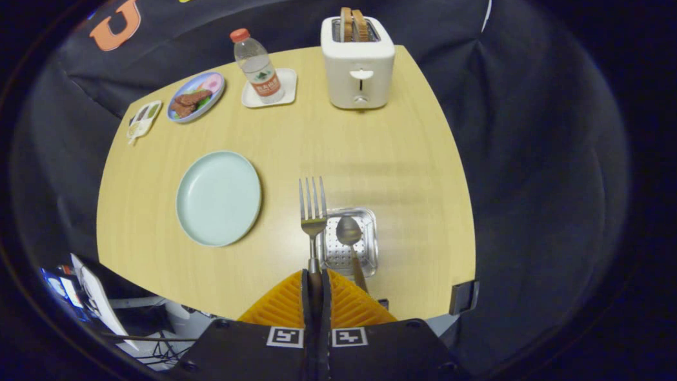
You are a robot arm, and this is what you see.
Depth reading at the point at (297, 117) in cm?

42.3 centimeters

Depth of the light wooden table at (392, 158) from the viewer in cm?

39.2 centimeters

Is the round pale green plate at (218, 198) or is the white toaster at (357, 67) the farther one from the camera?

The round pale green plate

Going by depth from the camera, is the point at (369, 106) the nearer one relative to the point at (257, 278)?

No

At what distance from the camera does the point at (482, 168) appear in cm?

64.6 centimeters

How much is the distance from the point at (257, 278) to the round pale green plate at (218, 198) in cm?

19.4 centimeters

